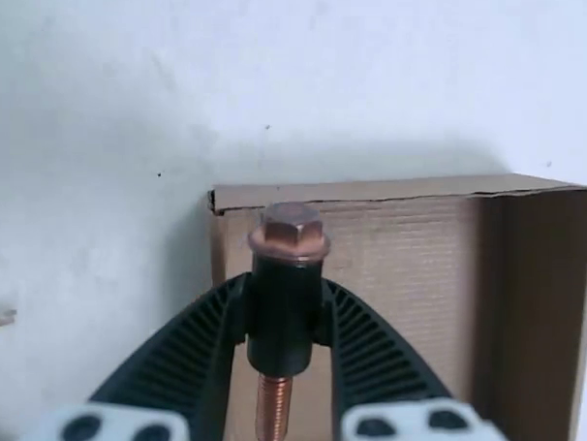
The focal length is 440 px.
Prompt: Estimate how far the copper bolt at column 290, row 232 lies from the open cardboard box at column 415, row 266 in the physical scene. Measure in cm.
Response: approx. 12.4 centimetres

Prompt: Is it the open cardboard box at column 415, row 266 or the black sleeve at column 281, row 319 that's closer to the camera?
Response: the black sleeve

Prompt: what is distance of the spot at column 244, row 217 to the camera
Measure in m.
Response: approx. 0.197 metres

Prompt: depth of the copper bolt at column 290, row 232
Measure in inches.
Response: approx. 4.3 inches

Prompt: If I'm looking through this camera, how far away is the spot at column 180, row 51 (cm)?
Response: approx. 18.0 centimetres

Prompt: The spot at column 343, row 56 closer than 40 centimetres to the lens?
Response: yes

